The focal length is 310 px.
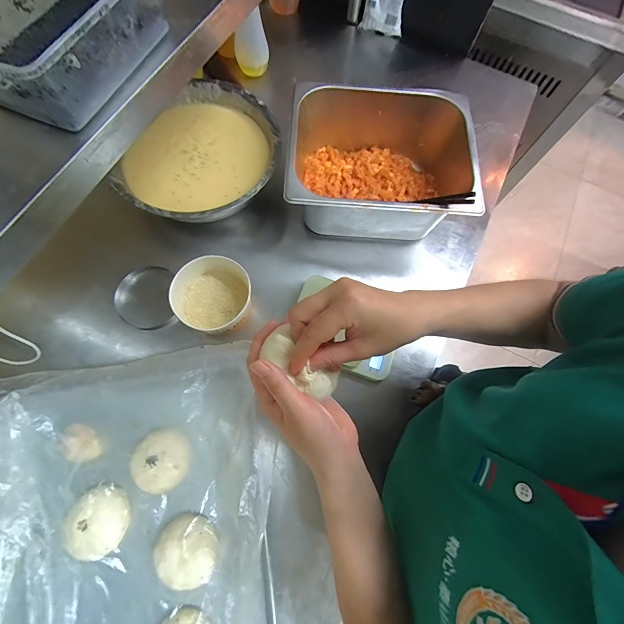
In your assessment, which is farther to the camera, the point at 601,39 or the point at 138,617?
the point at 601,39

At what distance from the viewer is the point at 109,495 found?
1.469 ft

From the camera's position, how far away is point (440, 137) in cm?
61.9

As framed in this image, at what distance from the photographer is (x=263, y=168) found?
1.992ft

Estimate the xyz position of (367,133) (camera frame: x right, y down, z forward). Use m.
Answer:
(0.118, -0.383, 0.671)

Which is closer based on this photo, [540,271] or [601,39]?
[601,39]

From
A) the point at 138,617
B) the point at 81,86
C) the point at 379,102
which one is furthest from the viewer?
the point at 379,102

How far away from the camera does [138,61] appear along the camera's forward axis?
0.356 m

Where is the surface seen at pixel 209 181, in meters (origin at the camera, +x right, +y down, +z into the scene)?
(-0.197, -0.250, 0.599)

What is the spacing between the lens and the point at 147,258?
2.233 feet

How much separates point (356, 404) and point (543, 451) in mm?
375

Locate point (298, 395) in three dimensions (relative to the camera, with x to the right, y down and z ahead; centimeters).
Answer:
(-1.2, 7.0, 26.2)

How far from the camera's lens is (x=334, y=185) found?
655 mm

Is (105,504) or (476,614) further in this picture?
(105,504)

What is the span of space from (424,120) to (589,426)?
60.6 cm

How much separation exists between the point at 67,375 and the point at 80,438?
0.099 metres

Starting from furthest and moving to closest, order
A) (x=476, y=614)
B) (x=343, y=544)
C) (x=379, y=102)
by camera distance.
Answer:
(x=379, y=102)
(x=343, y=544)
(x=476, y=614)

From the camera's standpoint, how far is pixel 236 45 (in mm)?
735

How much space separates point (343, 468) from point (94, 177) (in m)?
0.660

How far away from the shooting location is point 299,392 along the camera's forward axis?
265 millimetres

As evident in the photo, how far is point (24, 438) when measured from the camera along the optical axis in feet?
1.486

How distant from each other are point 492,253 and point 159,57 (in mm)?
1653

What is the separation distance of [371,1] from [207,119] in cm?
57.0
